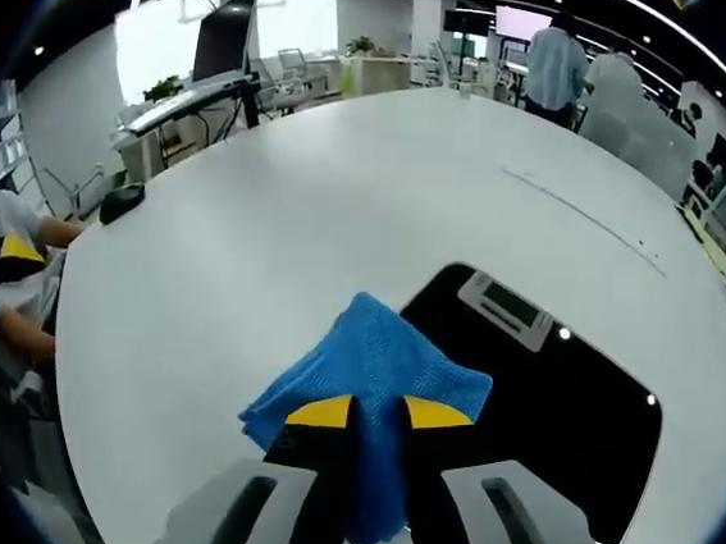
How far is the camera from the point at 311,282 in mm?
202

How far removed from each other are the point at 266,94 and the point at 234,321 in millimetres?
2892

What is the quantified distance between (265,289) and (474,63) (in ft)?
15.436

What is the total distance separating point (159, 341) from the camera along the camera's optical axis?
16.4cm

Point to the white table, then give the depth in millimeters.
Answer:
[260,220], 258 millimeters

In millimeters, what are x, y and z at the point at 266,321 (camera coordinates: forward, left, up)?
(179, 67, -35)

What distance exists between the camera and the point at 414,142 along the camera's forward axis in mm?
389

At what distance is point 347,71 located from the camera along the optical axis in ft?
10.668

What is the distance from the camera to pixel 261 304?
0.619ft

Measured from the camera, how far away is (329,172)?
1.052 ft

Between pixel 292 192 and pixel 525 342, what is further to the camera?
pixel 292 192

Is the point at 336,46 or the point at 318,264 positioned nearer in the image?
the point at 318,264

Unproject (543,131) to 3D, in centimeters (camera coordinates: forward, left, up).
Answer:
(53.6, -48.7, 38.4)

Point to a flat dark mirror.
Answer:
[567, 400]

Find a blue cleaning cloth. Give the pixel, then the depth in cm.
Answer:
(373, 371), 11.9 cm

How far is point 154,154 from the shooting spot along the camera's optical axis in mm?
1279

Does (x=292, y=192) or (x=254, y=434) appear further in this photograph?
(x=292, y=192)

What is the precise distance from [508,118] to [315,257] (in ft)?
2.278

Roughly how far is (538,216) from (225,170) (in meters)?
0.429

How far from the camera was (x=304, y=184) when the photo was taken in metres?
0.301
